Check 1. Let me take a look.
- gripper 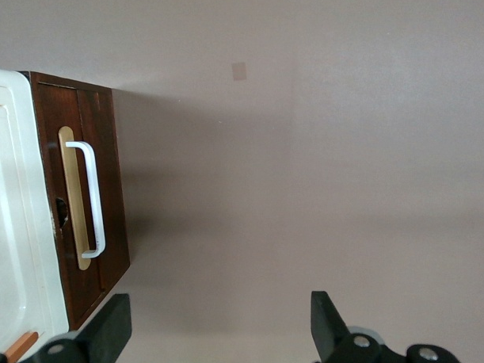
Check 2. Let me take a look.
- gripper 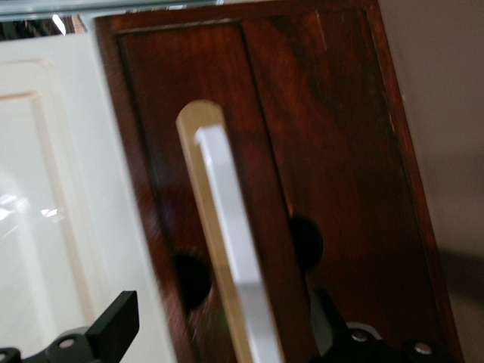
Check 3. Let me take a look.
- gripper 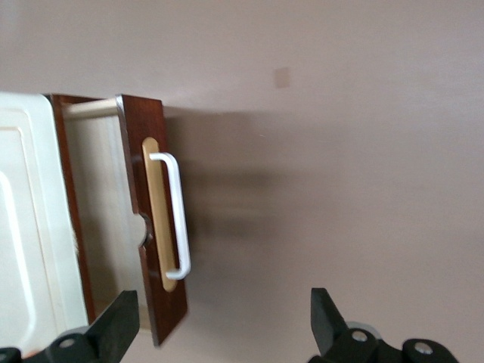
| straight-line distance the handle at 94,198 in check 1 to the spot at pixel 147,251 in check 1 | 20 centimeters. |
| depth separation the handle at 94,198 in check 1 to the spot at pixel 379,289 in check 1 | 16 centimeters. |
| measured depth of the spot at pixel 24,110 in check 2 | 17 centimeters. |
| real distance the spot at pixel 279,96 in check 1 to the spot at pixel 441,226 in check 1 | 39 centimeters. |
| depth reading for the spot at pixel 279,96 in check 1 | 53 centimeters. |
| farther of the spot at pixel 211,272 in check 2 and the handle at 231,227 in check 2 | The spot at pixel 211,272 in check 2. |
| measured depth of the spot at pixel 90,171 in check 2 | 18 centimeters. |
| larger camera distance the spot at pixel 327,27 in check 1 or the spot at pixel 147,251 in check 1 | The spot at pixel 147,251 in check 1. |
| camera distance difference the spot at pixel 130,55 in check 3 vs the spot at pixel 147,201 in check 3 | 16 centimeters. |
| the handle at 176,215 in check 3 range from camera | 37 centimeters. |
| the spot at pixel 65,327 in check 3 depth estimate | 37 centimeters. |
